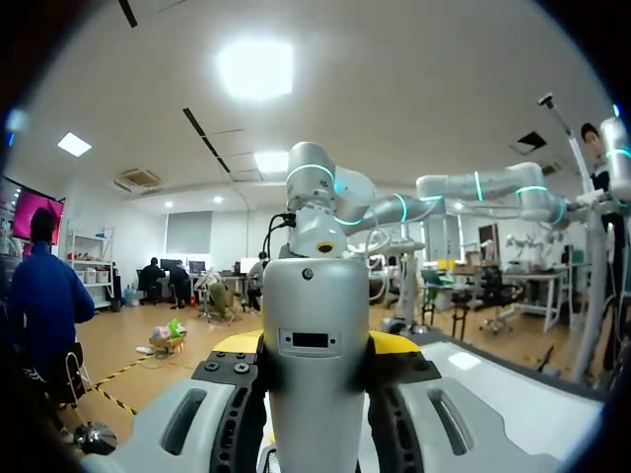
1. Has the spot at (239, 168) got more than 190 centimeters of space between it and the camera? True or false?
True.
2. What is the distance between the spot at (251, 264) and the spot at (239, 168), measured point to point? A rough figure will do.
~217 centimeters.
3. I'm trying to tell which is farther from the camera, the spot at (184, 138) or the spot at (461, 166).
The spot at (461, 166).
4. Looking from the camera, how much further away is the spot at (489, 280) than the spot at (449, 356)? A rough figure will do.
~200 centimeters.
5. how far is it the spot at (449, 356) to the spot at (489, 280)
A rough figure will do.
~304 centimeters.
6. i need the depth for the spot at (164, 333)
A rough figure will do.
~165 centimeters.
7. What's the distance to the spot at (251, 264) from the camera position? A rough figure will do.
~449 centimeters.
